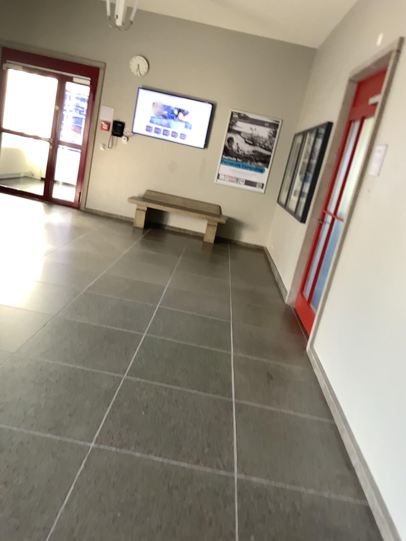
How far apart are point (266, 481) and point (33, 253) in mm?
3624

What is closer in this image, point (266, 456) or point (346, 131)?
point (266, 456)

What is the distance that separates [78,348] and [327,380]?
1726mm

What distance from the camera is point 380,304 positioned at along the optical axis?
255cm

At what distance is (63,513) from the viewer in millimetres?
1706

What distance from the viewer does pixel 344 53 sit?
4781 millimetres

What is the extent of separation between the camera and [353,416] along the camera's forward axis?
2578 millimetres

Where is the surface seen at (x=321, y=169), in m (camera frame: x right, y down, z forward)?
(1.28, -1.09, 4.91)

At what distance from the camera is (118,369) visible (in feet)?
9.28

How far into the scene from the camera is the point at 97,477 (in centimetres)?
191

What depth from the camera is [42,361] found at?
2729 mm

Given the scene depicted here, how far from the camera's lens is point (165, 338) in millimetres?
3465

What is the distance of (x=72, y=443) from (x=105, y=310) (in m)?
1.73

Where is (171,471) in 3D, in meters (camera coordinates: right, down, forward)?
(-0.15, 0.92, 2.05)

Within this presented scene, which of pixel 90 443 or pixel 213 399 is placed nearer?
pixel 90 443

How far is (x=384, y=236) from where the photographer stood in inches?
107

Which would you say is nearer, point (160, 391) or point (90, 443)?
point (90, 443)

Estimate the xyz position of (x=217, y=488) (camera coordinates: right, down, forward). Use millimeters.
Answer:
(62, 981, 2008)

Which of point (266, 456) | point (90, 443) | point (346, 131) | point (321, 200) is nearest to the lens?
point (90, 443)

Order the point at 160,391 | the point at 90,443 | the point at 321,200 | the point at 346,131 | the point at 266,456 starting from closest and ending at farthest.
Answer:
1. the point at 90,443
2. the point at 266,456
3. the point at 160,391
4. the point at 346,131
5. the point at 321,200

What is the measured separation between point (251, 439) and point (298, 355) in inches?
54.6

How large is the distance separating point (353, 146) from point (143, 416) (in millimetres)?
2983

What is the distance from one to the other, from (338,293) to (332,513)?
5.47 ft
